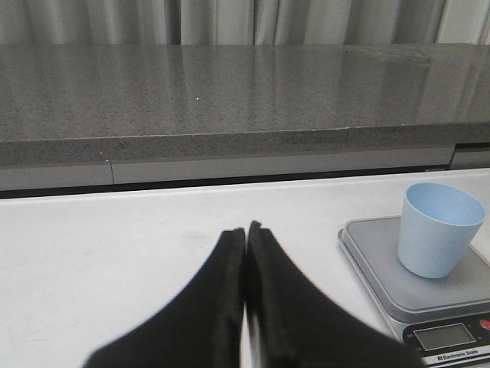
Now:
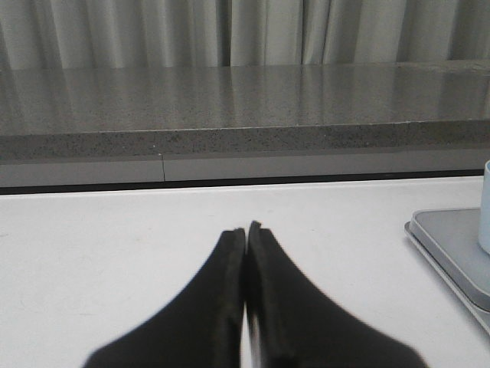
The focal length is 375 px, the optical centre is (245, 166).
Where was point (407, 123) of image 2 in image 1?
[346, 128]
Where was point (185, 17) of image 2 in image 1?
out of view
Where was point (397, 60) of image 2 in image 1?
[345, 43]
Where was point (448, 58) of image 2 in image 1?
[392, 41]
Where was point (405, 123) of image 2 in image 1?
[344, 129]
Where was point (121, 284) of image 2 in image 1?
[73, 305]
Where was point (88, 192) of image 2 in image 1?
[34, 197]
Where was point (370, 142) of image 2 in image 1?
[313, 147]
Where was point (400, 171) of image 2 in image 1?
[339, 170]
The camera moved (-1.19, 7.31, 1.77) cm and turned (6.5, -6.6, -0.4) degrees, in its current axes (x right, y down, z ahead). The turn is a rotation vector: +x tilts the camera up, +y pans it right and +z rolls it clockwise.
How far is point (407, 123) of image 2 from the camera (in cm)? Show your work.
In image 1: (346, 128)
Lens distortion: small
Without the rotation = (346, 128) rotated by (-6.5, 6.6, 0.4) degrees = (394, 171)
Parallax in y = 171 - 123 = 48 px
Pixels from centre = 171 - 166 = 5 px
Depth = (focal length · move down - pixels from centre · move ahead) / parallax = (375 · 7.31 - 5 · 1.77) / 48 = (2741.25 - 8.85) / 48 = 2732.4 / 48 = 56.9 cm
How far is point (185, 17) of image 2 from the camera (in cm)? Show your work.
In image 1: out of view, so can't triangulate
Estimated depth ≈ 110.6 cm
